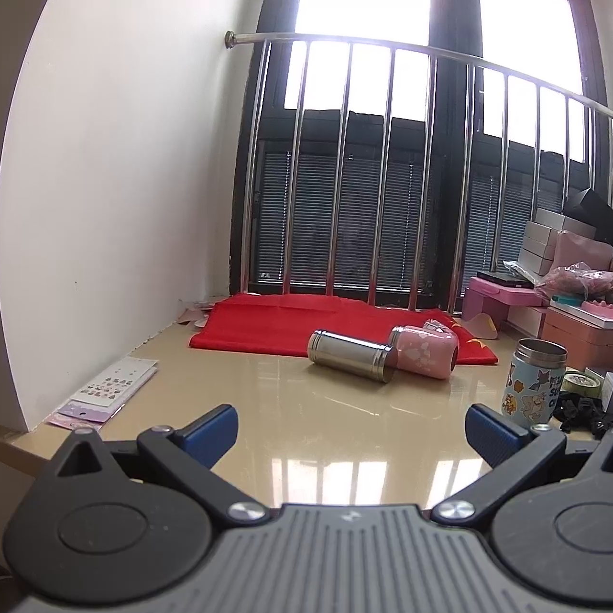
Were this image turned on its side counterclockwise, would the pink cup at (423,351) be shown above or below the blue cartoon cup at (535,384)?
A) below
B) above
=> A
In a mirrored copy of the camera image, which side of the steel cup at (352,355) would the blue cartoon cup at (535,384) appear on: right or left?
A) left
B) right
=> A
